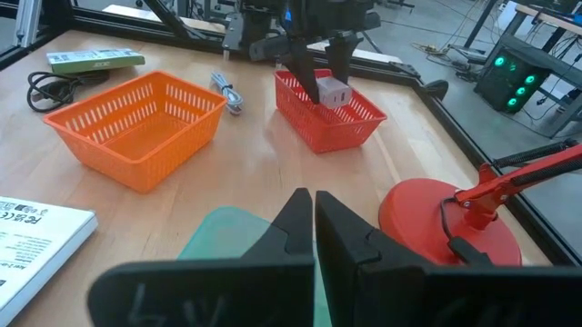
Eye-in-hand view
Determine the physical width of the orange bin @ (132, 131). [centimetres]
15
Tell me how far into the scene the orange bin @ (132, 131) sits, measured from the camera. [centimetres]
37
